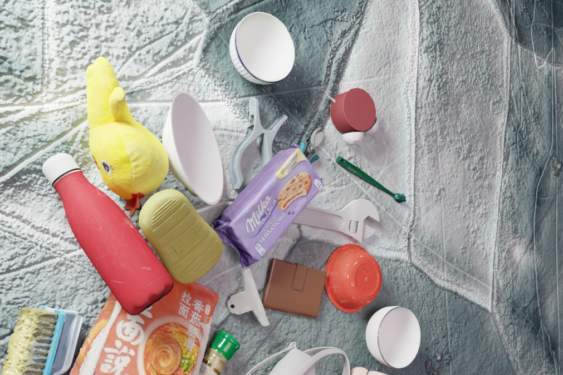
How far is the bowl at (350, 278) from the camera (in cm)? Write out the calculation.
Opposite edges: (352, 243), (352, 313)
True size across the line of sight: about 13.0 cm
Size in pixels = 313 - 243 = 70 px
Focal length: about 510 px
Distance = focal length * true size / size in pixels = 510 * 13.0 / 70 = 94.7 cm
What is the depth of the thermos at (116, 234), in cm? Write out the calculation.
Opposite edges: (53, 155), (155, 302)
True size across the line of sight: about 24.0 cm
Size in pixels = sqrt((155 - 53)^2 + (302 - 155)^2) = 179 px
Distance = focal length * true size / size in pixels = 510 * 24.0 / 179 = 68.4 cm
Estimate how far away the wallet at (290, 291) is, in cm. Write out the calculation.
Opposite edges: (266, 282), (322, 295)
True size across the line of sight: about 10.2 cm
Size in pixels = sqrt((322 - 266)^2 + (295 - 282)^2) = 57 px
Distance = focal length * true size / size in pixels = 510 * 10.2 / 57 = 91.3 cm
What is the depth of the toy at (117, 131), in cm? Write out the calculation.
Opposite edges: (86, 69), (160, 185)
True size across the line of sight: about 18.6 cm
Size in pixels = sqrt((160 - 86)^2 + (185 - 69)^2) = 138 px
Distance = focal length * true size / size in pixels = 510 * 18.6 / 138 = 68.7 cm
